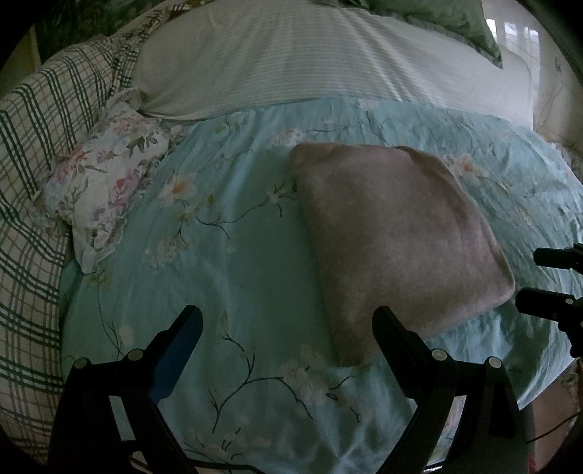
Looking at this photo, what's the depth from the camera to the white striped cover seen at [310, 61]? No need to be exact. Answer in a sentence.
The depth at the white striped cover seen at [310, 61] is 16 inches.
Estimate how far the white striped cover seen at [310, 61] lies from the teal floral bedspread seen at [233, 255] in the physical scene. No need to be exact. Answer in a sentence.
The teal floral bedspread seen at [233, 255] and the white striped cover seen at [310, 61] are 19 inches apart.
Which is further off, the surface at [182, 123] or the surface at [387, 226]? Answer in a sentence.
Between the surface at [182, 123] and the surface at [387, 226], the one lying at greater depth is the surface at [182, 123].
